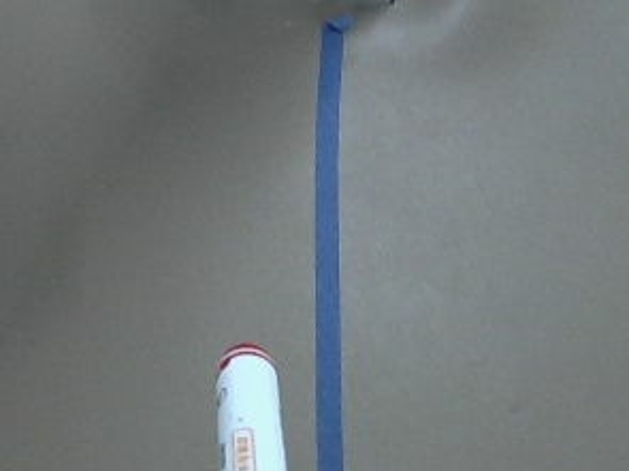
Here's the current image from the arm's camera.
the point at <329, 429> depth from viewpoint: 37.5 cm
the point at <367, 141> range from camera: 43.6 cm
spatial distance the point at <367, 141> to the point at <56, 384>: 17.1 cm
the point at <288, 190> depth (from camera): 41.6 cm
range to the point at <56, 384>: 35.6 cm
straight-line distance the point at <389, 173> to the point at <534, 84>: 9.0 cm
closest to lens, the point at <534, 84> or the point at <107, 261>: the point at <107, 261>
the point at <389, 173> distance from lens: 43.2 cm
